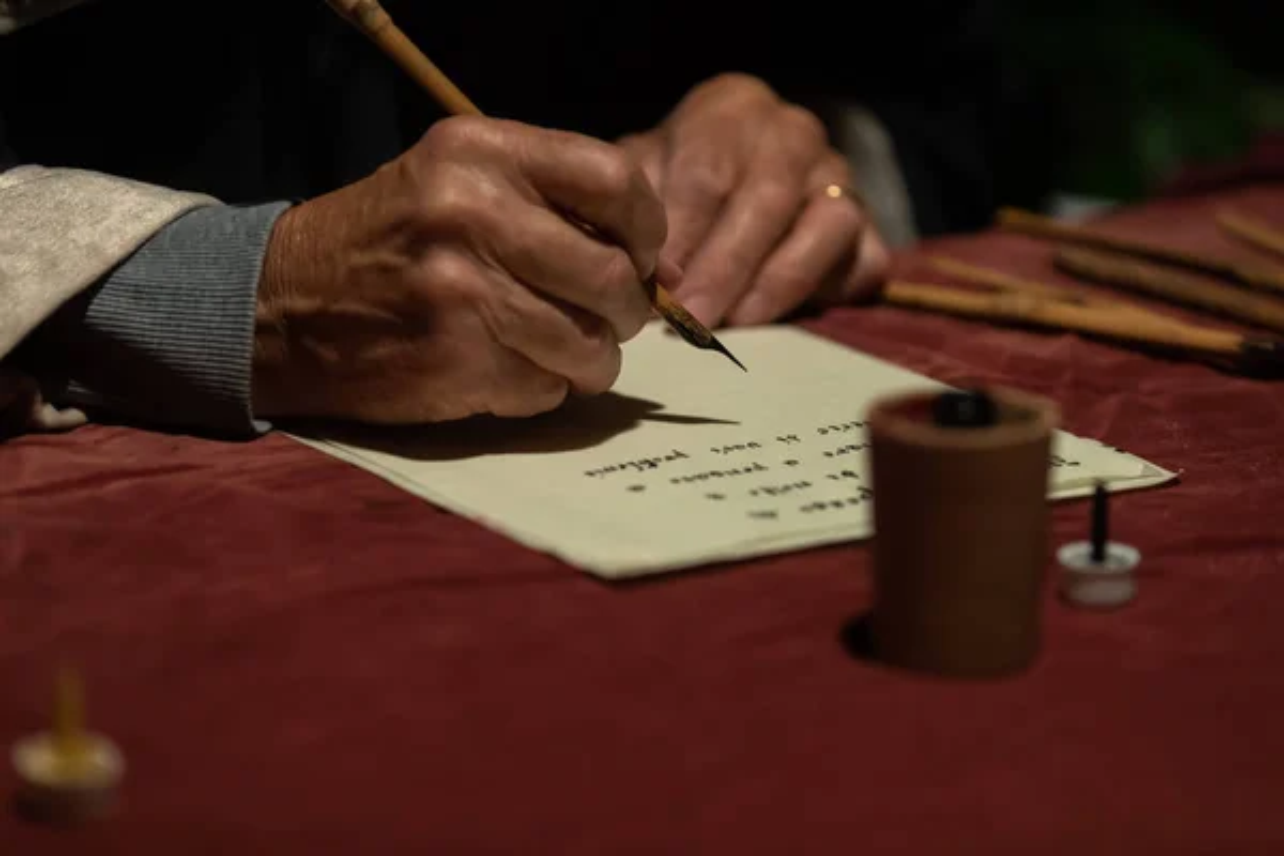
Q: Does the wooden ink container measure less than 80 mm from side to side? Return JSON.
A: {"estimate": true}
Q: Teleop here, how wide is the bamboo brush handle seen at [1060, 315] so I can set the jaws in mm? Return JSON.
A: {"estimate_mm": 8}
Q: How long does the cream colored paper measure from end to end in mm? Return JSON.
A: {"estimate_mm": 217}
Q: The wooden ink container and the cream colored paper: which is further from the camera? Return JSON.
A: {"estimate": "cream colored paper"}
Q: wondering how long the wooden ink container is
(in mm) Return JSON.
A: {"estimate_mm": 57}
